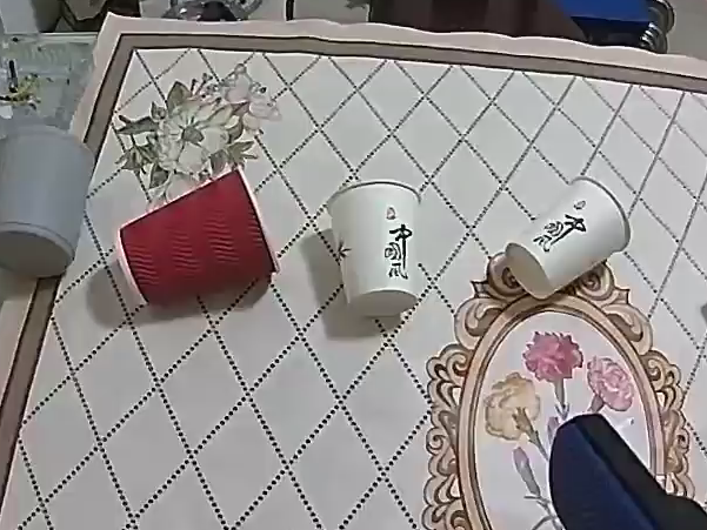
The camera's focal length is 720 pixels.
Would the red ribbed cup located at (x=195, y=239) be on the right or left hand side of a person looking over the camera's shoulder?
Answer: left
If this photo were turned upside down, would the grey cup located at (x=39, y=201) show up to the left or right of the red ribbed cup located at (x=195, y=239)?
Answer: right
If this photo were rotated 90 degrees clockwise, would the white cup located at (x=377, y=248) end up below or above the grey cup located at (x=39, y=201)?
Answer: below
